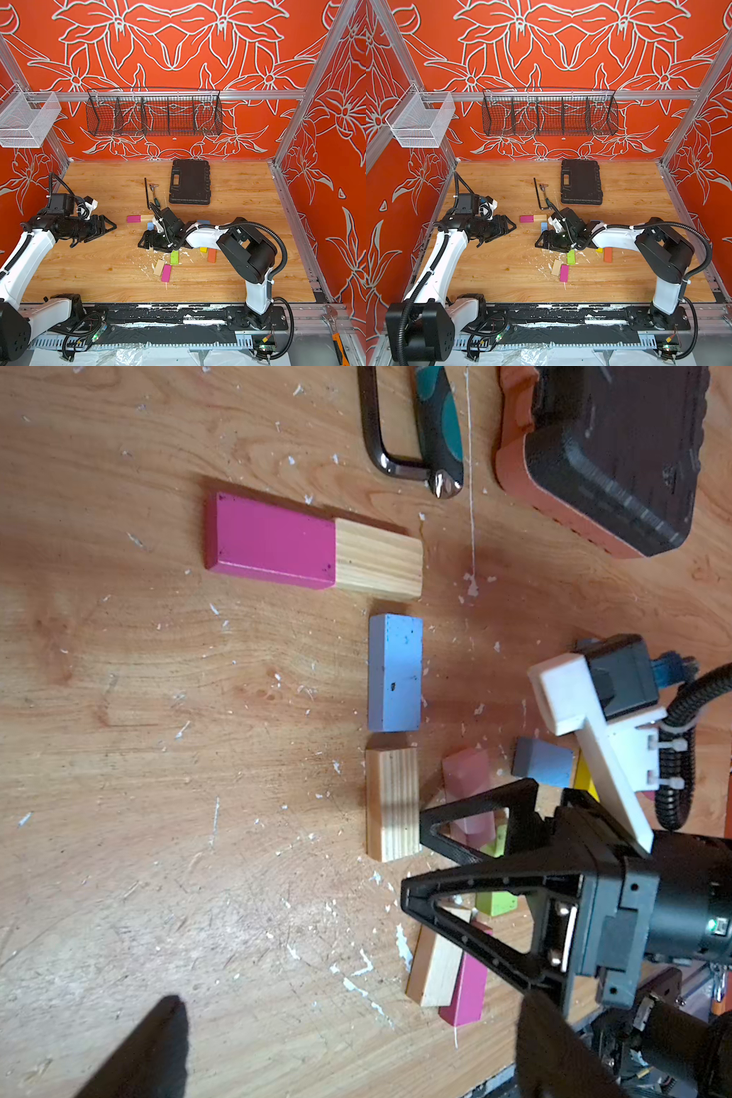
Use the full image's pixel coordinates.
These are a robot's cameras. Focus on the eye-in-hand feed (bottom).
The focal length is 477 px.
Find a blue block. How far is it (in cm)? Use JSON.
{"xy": [395, 671], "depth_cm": 26.2}
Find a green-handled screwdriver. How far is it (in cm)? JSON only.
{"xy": [438, 416], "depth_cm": 26.0}
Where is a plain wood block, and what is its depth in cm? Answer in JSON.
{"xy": [378, 560], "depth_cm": 24.9}
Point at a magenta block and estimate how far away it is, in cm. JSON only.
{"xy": [268, 545], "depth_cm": 21.2}
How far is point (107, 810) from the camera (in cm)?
19.3
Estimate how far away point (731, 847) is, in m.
0.24
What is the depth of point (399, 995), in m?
0.30
